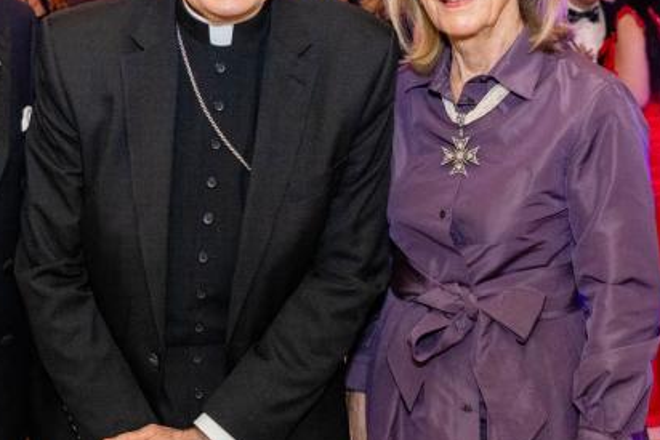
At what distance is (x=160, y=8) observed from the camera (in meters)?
1.86

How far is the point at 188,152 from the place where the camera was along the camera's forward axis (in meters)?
1.84

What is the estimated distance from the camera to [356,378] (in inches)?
83.2

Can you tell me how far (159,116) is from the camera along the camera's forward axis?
179cm

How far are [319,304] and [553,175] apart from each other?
17.1 inches

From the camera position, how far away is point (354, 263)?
189cm

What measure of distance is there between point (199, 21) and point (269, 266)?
0.43 meters

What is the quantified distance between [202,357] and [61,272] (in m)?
0.28

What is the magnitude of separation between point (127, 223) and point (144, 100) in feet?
0.67

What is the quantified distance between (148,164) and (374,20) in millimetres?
501

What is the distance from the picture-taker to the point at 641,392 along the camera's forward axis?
188cm

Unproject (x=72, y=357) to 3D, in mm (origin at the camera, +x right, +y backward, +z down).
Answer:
(-412, -1767, 223)

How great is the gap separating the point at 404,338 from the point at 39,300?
639 mm

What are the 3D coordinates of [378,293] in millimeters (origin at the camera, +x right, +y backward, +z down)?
(80, -1942, 125)

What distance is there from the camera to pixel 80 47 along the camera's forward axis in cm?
178

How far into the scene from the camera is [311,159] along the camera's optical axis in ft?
5.98

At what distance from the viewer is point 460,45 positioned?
6.56 ft

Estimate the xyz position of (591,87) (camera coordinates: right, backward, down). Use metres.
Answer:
(0.42, -1.90, -0.22)
